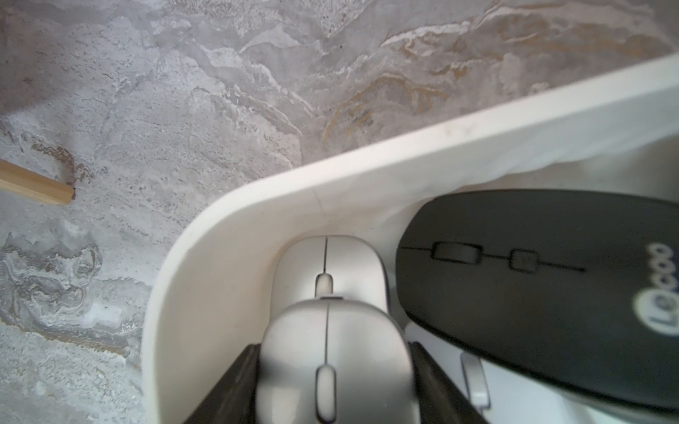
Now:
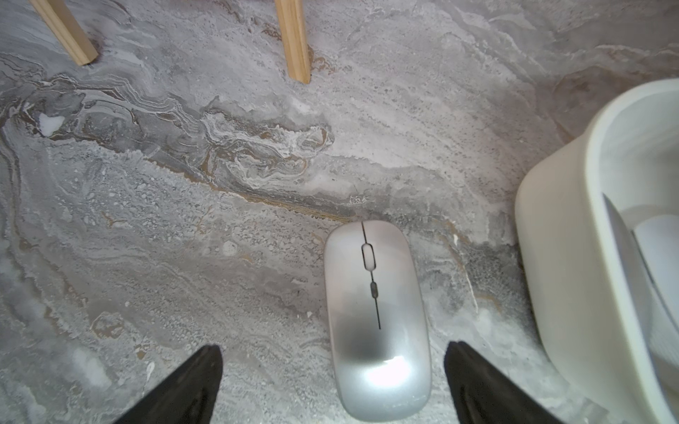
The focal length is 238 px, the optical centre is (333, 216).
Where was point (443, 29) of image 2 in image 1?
[190, 84]
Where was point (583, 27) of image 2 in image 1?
[364, 16]
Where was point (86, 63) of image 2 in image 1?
out of view
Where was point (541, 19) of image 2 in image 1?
[305, 24]
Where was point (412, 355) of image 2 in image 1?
out of view
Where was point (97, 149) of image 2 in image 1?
out of view
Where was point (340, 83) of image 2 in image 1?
[99, 191]
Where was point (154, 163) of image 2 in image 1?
out of view
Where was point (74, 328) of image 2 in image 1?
out of view
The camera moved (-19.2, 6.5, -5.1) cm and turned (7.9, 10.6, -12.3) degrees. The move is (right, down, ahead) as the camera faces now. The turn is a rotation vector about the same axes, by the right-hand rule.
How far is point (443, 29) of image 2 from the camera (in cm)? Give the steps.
Match in image 1: (190, 84)
Lens distortion: small, but non-square pixels can throw off triangulation
Depth by eye ~ 19.6 cm
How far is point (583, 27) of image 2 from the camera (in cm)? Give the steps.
Match in image 1: (364, 16)
Lens distortion: small, but non-square pixels can throw off triangulation
Depth by eye ~ 19.3 cm
